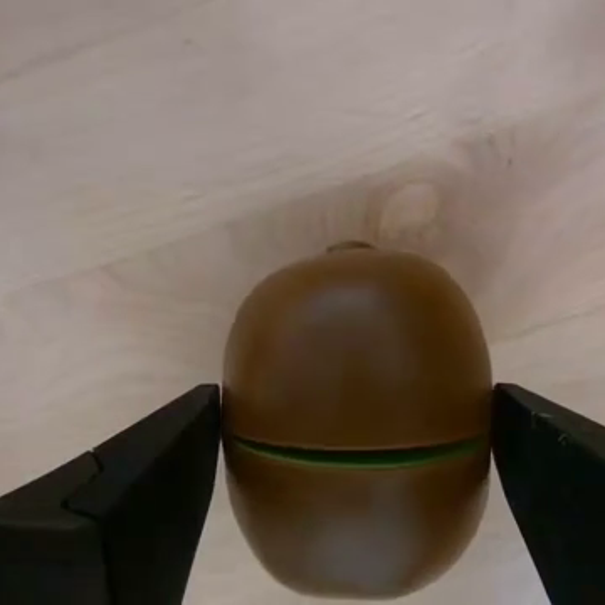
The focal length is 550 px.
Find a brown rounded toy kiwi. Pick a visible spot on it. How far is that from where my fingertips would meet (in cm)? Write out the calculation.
Where the fingertips would meet: pixel (344, 403), depth: about 11.0 cm
Brown rounded toy kiwi: pixel (358, 385), depth: about 8.7 cm
Forward = object depth - fingertip depth = 8.7 - 11.0 = -2.3 cm
Right of the fingertips: about 0.0 cm
Down from the fingertips: about -0.7 cm
Total distance = sqrt(forward^2 + right^2 + down^2) = sqrt((-2.3)^2 + 0.0^2 + (-0.7)^2) = 2.4 cm
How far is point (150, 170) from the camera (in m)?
0.123
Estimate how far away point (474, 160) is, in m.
0.119
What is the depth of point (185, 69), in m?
0.119
